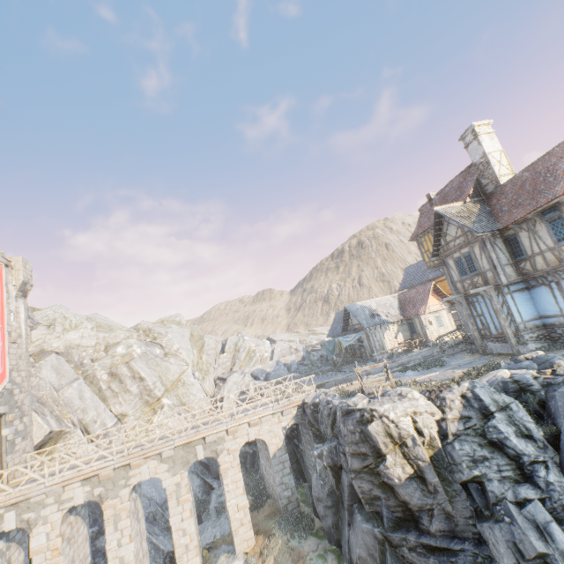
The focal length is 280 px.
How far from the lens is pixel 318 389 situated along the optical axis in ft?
63.0

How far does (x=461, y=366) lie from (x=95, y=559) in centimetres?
2510

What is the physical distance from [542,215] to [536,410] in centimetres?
959

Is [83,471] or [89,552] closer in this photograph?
[83,471]

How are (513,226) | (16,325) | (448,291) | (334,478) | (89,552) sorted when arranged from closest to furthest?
(334,478) → (513,226) → (89,552) → (16,325) → (448,291)

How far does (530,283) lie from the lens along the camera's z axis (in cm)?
1617

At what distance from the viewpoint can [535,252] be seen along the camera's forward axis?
14.9 meters

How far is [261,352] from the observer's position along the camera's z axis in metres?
40.2

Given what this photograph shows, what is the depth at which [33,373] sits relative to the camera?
23.6m

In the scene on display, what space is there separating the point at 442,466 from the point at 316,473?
7.52 metres

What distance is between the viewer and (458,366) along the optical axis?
16.8m

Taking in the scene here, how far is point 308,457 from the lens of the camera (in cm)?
1992

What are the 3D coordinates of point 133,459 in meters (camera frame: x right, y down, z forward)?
(-8.02, 9.59, 15.23)

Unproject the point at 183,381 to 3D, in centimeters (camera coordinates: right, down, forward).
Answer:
(-1176, 1187, 3375)

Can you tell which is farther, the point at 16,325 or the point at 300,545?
the point at 16,325

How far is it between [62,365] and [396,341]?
3295cm

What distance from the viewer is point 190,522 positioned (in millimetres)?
15422

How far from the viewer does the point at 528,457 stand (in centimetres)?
918

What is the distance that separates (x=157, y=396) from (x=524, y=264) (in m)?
33.5

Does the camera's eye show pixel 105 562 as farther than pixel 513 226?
Yes

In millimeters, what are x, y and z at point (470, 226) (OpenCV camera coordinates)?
(11102, -3250, 16641)

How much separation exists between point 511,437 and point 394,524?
5.72 m

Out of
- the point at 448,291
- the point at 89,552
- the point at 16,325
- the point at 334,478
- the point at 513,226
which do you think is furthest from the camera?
the point at 448,291
